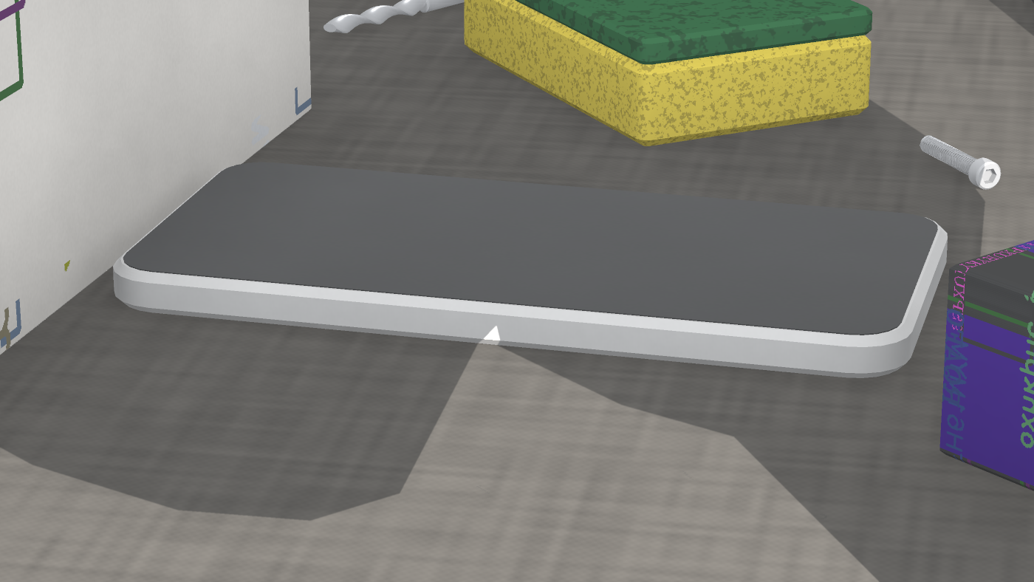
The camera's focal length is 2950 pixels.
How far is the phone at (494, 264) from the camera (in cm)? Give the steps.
Real size ≈ 15.2 cm
Endpoints: (143, 236), (932, 299)
Size in the image = √((932 - 143)² + (299 - 236)²) = 792 px
Distance from the camera = focal length × real size / size in the image = 2950 × 15.2 / 792 = 56.6 cm
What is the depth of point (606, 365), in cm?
53.2
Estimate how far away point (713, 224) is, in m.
0.58
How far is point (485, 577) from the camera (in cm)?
44.9
